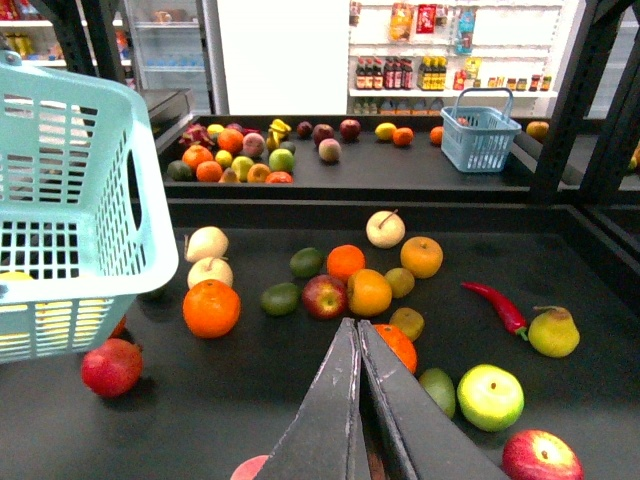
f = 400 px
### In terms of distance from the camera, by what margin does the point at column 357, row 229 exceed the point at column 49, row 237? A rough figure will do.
46 cm.

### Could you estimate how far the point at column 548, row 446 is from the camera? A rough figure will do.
46 cm.

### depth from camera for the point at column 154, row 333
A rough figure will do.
69 cm.

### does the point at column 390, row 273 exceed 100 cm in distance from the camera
Nope.

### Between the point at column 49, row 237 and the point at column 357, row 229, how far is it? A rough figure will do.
64 cm.

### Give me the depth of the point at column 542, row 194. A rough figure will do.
99 cm.

